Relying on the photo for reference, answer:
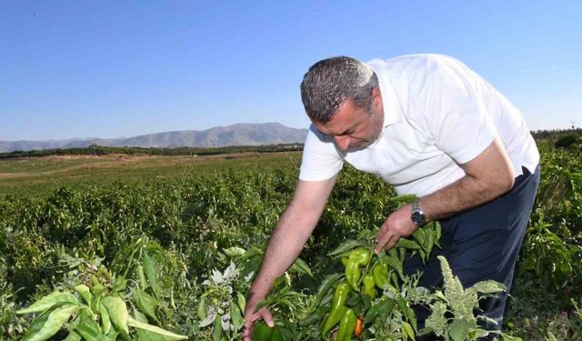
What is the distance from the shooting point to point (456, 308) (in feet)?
4.17

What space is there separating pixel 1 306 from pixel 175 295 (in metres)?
0.80

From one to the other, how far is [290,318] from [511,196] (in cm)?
111

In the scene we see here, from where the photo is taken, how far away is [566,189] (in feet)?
14.1

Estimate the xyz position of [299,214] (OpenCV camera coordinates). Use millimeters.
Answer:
(39, 198, 2535)

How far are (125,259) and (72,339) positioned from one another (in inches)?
24.9

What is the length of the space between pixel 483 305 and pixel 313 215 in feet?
2.89

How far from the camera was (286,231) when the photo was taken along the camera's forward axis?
97.3 inches

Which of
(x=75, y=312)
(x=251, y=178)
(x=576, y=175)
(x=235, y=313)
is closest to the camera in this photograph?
(x=75, y=312)

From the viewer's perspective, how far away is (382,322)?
5.68 ft

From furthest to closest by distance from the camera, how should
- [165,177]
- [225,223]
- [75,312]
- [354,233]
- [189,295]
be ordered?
[165,177] → [225,223] → [354,233] → [189,295] → [75,312]

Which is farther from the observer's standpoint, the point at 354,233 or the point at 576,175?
the point at 354,233

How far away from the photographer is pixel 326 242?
6.13m

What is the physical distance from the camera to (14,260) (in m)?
6.34

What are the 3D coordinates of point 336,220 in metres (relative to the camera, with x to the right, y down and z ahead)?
(0.48, 0.53, 5.96)

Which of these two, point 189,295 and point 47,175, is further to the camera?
point 47,175

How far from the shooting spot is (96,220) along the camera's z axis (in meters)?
7.49

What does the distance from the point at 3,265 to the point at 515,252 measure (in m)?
4.86

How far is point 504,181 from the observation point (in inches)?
87.0

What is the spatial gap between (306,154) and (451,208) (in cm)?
70

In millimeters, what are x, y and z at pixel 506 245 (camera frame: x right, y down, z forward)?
(960, 337, 2494)

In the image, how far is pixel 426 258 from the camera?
2.67m

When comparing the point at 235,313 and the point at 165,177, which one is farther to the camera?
the point at 165,177
